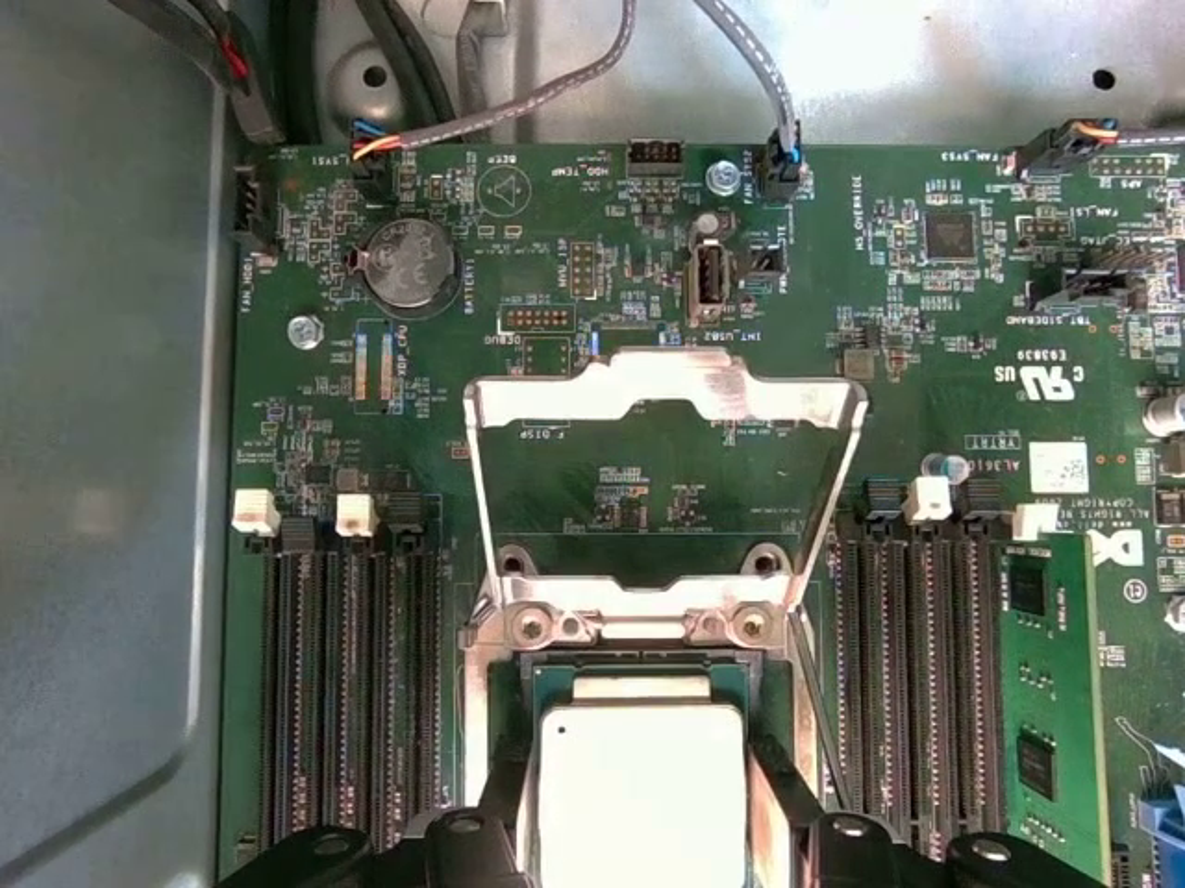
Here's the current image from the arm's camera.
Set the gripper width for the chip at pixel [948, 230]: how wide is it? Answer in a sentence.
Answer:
I'd estimate 11 mm.
